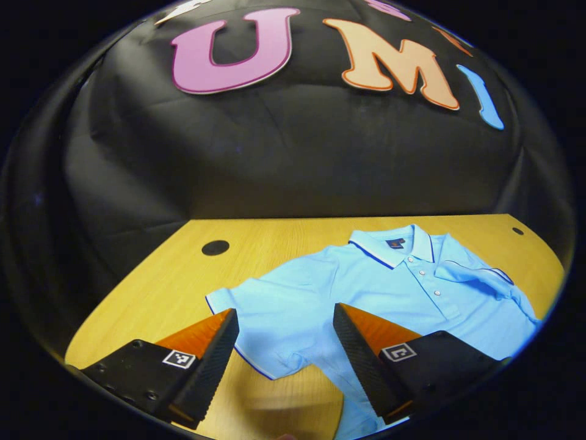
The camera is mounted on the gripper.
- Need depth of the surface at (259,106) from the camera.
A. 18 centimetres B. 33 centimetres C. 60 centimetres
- B
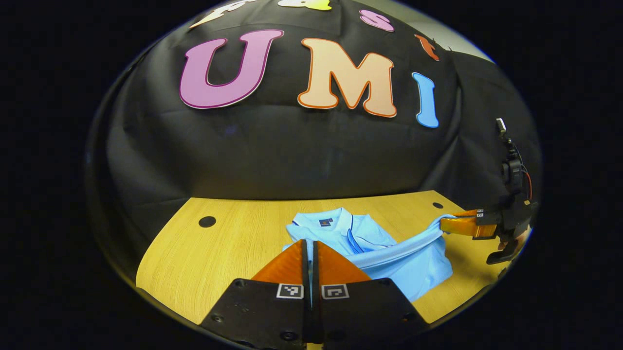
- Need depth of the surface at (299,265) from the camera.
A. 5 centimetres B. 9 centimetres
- B
